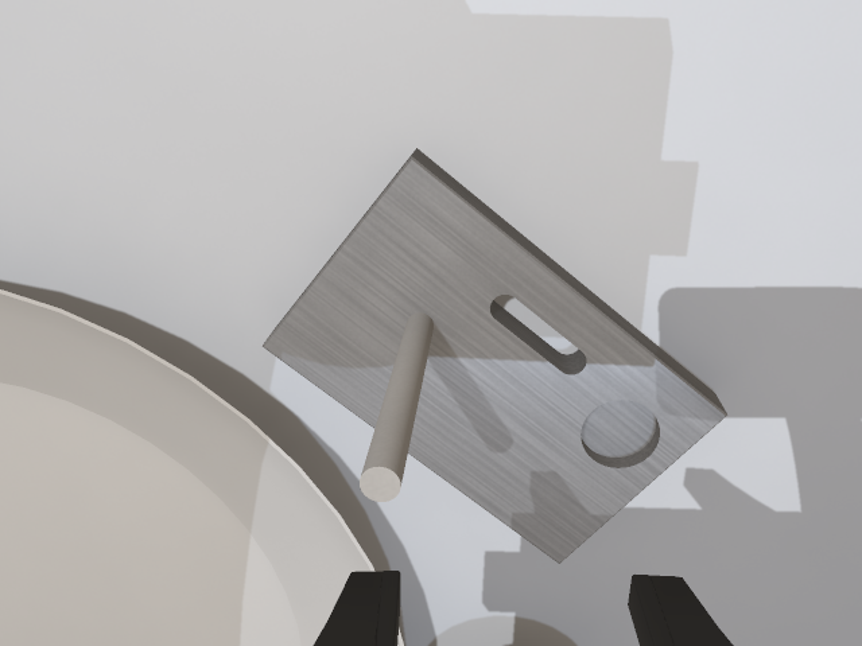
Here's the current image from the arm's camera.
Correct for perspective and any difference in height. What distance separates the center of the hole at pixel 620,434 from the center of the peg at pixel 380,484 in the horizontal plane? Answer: Approximately 6 cm
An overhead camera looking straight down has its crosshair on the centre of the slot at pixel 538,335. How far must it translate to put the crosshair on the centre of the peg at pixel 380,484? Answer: Approximately 3 cm
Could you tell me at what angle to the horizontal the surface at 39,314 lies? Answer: Approximately 31 deg
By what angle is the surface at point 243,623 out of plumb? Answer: Approximately 90 deg
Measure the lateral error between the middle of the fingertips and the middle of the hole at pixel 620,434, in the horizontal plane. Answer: Approximately 4 cm
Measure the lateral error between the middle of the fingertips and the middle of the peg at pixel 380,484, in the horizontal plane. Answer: Approximately 2 cm
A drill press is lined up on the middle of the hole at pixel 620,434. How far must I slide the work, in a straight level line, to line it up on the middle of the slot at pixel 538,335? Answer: Approximately 3 cm
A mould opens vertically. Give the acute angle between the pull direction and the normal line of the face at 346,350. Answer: Approximately 0 deg
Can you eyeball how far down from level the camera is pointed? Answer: Approximately 68 deg
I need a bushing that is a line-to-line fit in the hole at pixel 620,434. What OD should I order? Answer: Approximately 2 cm
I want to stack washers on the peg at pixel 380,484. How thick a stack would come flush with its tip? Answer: Approximately 7 cm
